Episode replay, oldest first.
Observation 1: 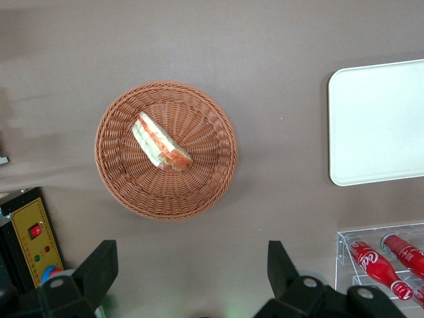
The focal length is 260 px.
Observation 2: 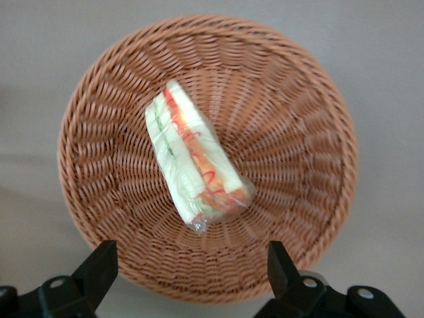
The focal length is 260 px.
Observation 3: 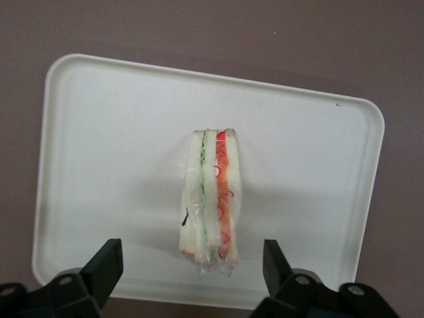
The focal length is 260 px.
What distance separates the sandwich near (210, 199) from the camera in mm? 230 mm
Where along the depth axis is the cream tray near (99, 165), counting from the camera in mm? 289 mm
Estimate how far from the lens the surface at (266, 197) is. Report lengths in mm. 305 mm
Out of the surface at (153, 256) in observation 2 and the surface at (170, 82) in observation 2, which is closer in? the surface at (170, 82) in observation 2
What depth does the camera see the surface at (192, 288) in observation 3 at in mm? 309 mm
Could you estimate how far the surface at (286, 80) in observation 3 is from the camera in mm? 296 mm
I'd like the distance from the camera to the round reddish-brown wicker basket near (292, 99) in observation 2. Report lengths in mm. 260 mm
